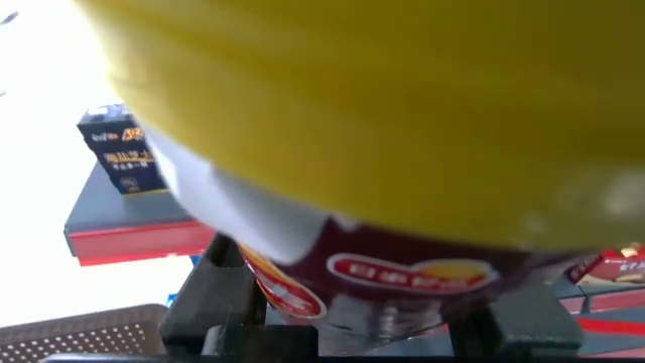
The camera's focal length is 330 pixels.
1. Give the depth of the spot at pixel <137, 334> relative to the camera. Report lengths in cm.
34 cm
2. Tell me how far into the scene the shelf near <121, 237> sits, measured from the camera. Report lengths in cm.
36 cm
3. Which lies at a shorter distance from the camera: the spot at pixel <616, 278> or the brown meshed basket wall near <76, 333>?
The brown meshed basket wall near <76, 333>
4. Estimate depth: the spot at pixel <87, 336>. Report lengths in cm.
34 cm
